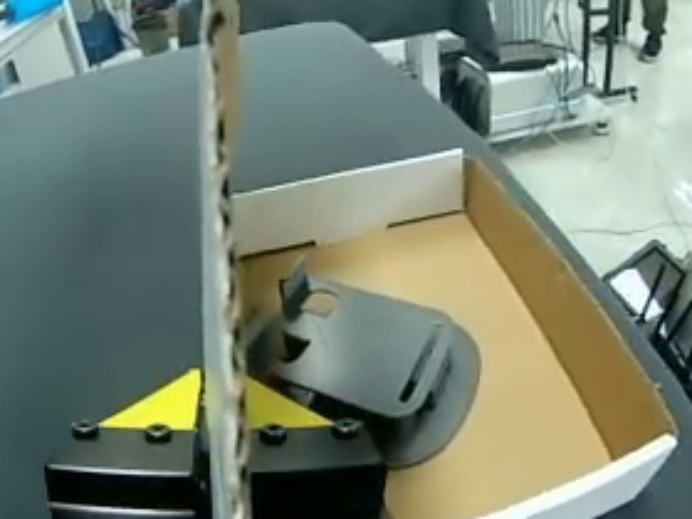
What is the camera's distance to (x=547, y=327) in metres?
0.236

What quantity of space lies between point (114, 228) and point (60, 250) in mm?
43

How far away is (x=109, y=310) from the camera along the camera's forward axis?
0.904 ft

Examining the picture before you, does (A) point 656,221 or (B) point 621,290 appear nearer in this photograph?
(B) point 621,290

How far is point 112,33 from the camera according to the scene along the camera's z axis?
344.5 cm

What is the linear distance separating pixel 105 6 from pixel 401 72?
12.728 feet

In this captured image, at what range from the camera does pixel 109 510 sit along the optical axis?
6.7cm

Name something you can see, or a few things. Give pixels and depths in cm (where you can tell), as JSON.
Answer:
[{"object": "cardboard", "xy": [218, 324]}, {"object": "lid", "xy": [376, 354], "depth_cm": 21.7}]

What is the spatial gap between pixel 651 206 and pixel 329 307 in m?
1.621

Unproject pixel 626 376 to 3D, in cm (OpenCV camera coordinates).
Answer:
(11.2, 4.7, 18.0)

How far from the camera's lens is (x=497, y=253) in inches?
10.93

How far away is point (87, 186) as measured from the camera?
394mm

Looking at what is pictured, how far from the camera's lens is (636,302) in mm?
1117

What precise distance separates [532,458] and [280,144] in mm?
309

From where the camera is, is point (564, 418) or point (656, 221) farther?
point (656, 221)

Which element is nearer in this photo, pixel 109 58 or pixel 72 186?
pixel 72 186

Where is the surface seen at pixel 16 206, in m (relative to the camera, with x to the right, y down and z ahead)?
(-0.278, -0.040, 0.378)

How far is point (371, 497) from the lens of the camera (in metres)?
0.079
